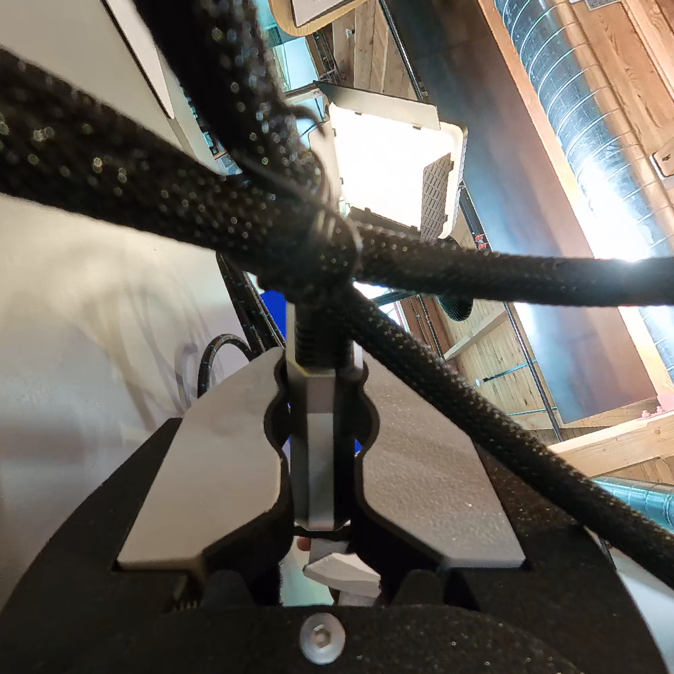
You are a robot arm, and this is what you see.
Input: What's the z-distance of the point at (193, 257) from the camera (mm)? Answer in a sentence.
Output: The distance between the lens and the point at (193, 257) is 320 mm.
Input: Between the point at (50, 115) and the point at (194, 124), what's closest to the camera? Answer in a sentence.
Output: Out of the point at (50, 115) and the point at (194, 124), closest to the camera is the point at (50, 115).
Input: Which would the camera see as farther away: the point at (182, 294) or the point at (326, 512)? Answer in a sentence.
Output: Of the two, the point at (182, 294) and the point at (326, 512), the farther is the point at (182, 294).
Input: What is the distance between the camera and the point at (146, 527) (mm)? Answer in a sentence.
Output: Seen from the camera, the point at (146, 527) lies at a depth of 63 mm.
Input: What's the depth to the point at (136, 468) (mm)? Answer in a sentence.
Output: As far as I can tell, the point at (136, 468) is 76 mm from the camera.
